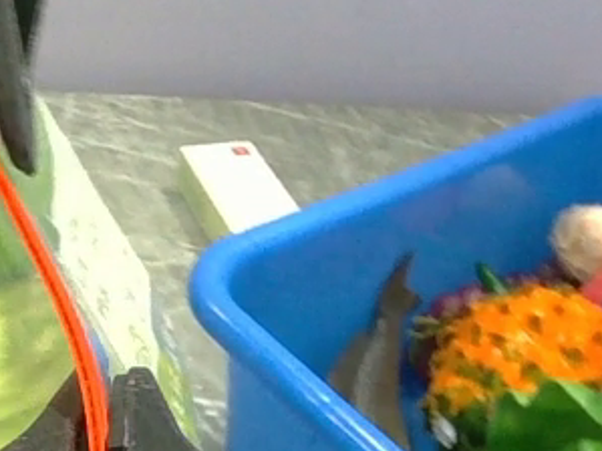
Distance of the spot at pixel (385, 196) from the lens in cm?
46.4
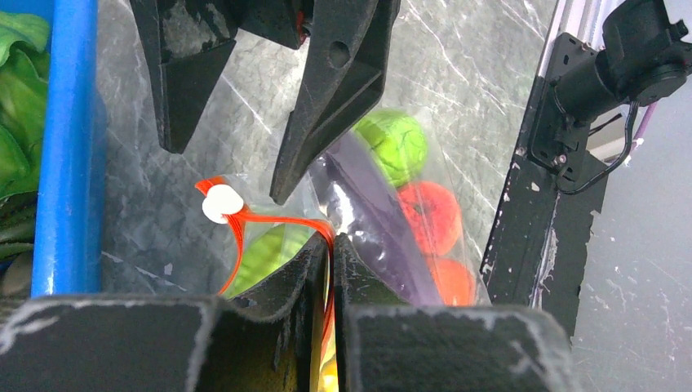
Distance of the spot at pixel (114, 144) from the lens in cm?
28.8
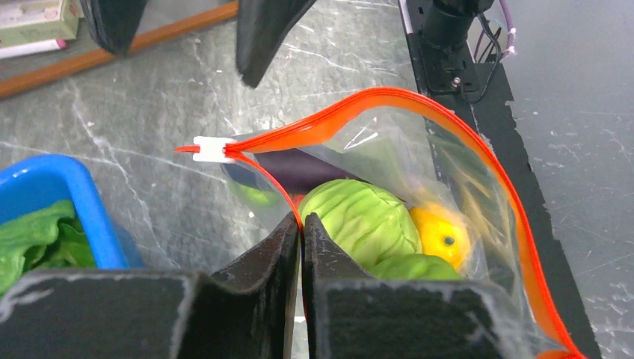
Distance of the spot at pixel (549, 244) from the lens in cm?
34.9
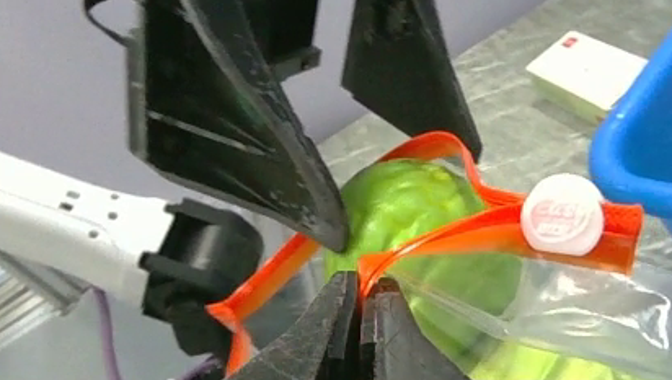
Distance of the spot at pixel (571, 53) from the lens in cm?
59.5
